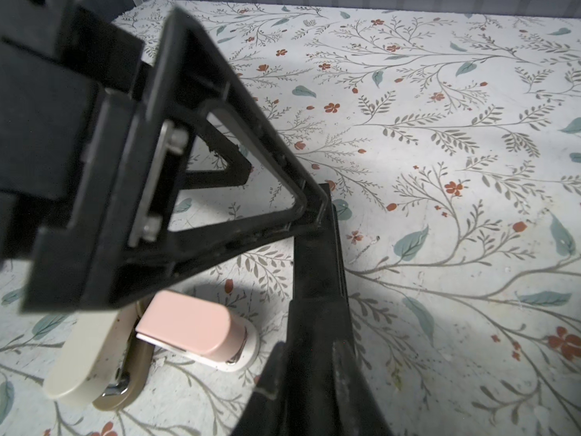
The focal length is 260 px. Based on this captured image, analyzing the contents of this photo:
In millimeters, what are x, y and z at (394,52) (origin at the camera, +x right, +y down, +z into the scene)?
(130, -193, 311)

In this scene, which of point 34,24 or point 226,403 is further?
point 226,403

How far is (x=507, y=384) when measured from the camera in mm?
130

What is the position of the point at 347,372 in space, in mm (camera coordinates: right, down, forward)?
(17, 41, 77)

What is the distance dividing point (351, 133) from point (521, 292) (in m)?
0.171

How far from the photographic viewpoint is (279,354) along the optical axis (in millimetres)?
87

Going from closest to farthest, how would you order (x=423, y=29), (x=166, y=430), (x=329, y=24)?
(x=166, y=430) < (x=423, y=29) < (x=329, y=24)

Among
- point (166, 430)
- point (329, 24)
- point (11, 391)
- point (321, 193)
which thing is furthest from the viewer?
point (329, 24)

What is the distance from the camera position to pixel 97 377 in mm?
137

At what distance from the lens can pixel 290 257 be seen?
19.0 cm

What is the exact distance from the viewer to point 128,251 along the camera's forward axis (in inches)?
2.51

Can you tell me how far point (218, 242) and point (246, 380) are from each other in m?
0.106

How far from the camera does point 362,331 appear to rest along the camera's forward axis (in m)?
0.156

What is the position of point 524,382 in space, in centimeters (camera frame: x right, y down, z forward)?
(11.9, 7.8, 12.9)

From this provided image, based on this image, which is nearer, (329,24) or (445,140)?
(445,140)

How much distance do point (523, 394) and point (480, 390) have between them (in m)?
0.020

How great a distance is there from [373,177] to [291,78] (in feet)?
0.577

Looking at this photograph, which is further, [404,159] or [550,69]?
[550,69]

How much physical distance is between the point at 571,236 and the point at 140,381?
0.913ft

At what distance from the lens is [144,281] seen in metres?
0.071

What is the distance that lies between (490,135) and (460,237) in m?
0.108

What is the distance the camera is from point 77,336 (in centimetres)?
14.8

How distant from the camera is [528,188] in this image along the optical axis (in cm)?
18.3
